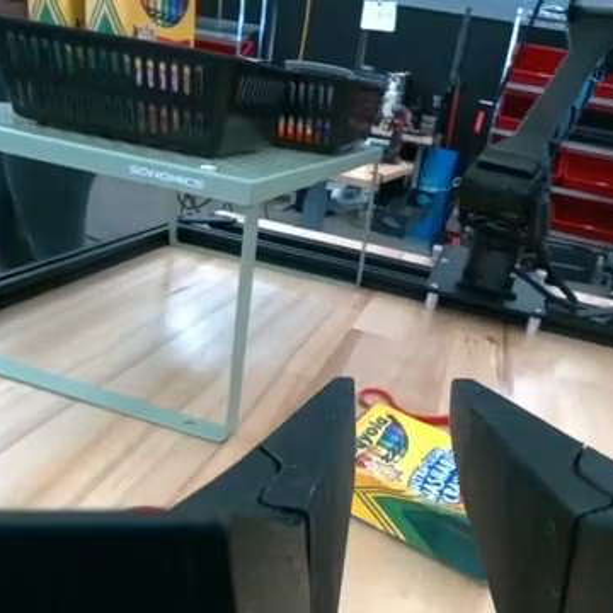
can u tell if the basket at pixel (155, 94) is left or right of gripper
left
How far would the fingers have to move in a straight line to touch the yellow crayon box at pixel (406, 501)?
about 174 millimetres
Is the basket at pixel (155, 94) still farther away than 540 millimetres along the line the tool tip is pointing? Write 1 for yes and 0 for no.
0
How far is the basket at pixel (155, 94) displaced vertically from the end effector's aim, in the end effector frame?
up by 64 millimetres
